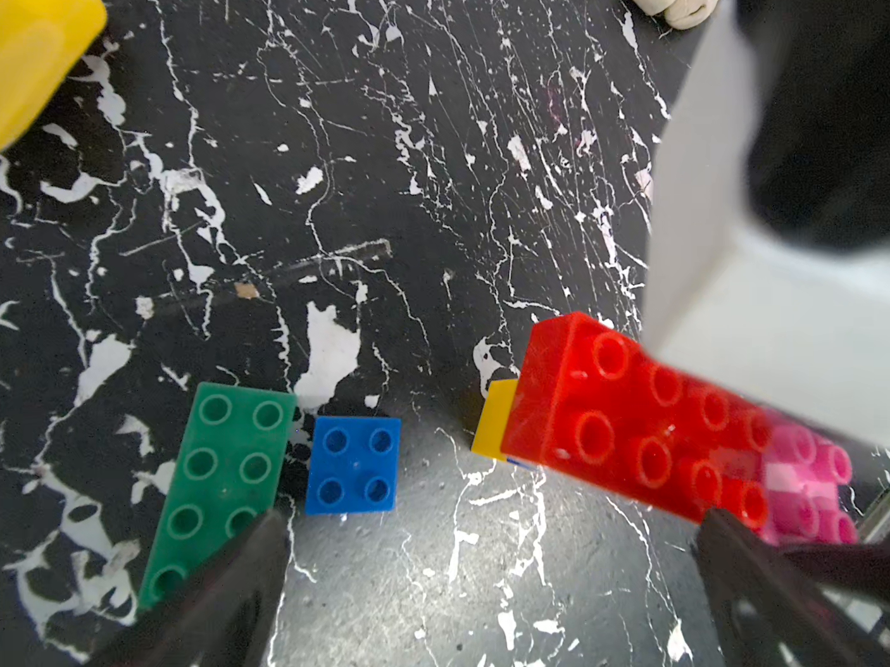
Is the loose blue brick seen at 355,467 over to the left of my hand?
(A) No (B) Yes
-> (B) Yes
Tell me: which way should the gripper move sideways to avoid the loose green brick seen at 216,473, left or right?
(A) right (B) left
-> (A) right
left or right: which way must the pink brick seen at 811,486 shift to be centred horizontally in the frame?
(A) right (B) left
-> (B) left
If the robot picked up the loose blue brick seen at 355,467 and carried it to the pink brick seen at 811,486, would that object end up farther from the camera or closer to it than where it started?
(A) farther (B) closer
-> (B) closer
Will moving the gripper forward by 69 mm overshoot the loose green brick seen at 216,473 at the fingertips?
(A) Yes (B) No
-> (A) Yes
